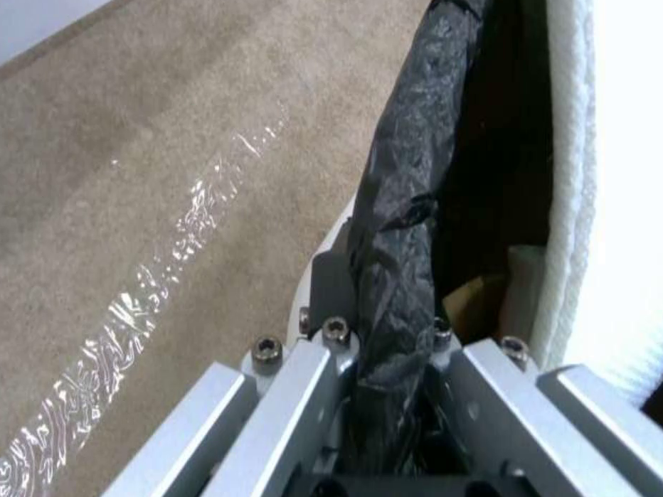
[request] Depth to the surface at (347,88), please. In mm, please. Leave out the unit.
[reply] 595
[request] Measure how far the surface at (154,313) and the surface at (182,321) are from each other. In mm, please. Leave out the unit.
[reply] 28
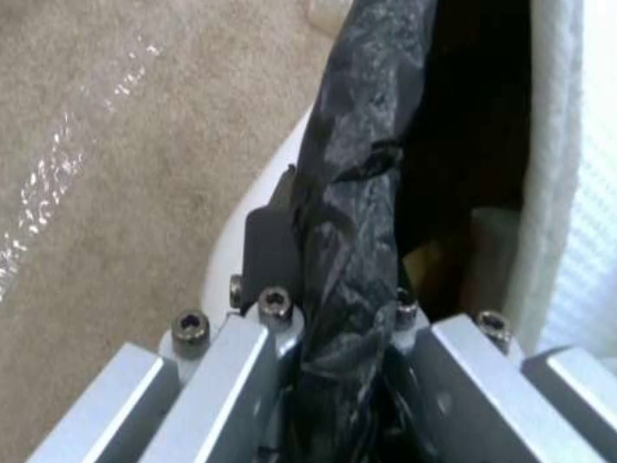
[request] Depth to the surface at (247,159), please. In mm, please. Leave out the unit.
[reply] 513
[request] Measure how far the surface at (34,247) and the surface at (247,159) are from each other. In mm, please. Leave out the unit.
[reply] 239
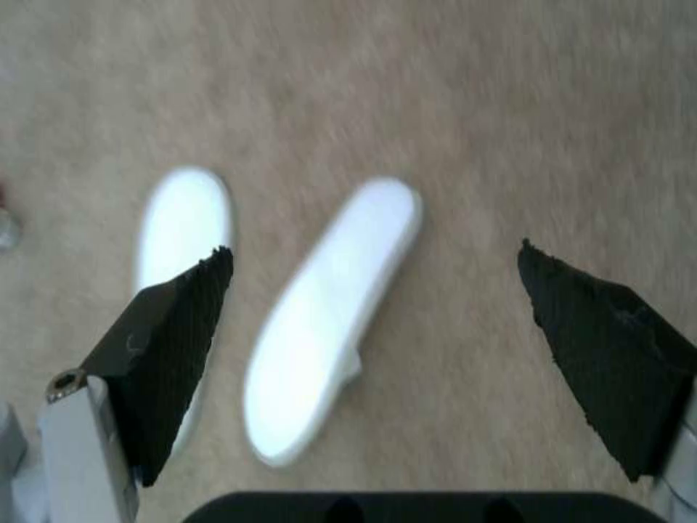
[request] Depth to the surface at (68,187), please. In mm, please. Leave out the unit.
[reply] 517
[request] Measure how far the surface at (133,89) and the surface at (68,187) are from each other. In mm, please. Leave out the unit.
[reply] 143
